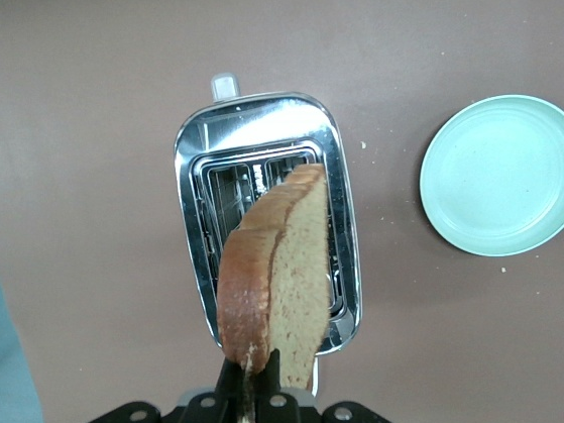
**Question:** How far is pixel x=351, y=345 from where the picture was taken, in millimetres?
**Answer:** The camera is 560 mm from pixel x=351, y=345.

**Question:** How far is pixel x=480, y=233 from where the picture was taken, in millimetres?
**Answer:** The camera is 510 mm from pixel x=480, y=233.

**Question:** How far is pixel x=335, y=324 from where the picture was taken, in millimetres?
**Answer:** The camera is 365 mm from pixel x=335, y=324.

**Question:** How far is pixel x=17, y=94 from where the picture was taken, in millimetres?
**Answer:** The camera is 529 mm from pixel x=17, y=94.

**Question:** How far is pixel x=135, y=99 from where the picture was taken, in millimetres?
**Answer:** The camera is 519 mm from pixel x=135, y=99.

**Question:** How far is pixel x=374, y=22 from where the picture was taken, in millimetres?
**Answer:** The camera is 484 mm from pixel x=374, y=22.

